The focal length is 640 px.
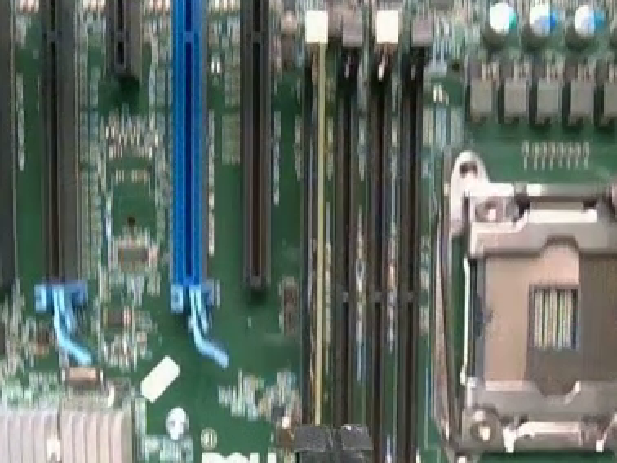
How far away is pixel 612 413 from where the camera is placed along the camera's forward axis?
208mm

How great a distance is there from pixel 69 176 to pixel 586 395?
0.593ft

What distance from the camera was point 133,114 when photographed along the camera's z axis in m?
0.20

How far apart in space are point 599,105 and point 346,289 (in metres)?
0.10

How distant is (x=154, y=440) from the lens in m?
0.21

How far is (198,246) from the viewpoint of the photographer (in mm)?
201

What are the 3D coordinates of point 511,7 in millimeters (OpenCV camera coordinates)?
(65, -72, 208)

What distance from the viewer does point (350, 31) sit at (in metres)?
0.19

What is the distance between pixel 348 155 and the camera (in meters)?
0.21

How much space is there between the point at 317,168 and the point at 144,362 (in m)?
0.08

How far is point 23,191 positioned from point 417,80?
5.14 inches

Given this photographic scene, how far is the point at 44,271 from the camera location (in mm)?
204

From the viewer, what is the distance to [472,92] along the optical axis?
0.667ft

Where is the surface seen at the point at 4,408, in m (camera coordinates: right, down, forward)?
(-0.100, 0.058, 0.205)

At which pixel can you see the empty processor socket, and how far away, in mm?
(554, 315), 208 mm
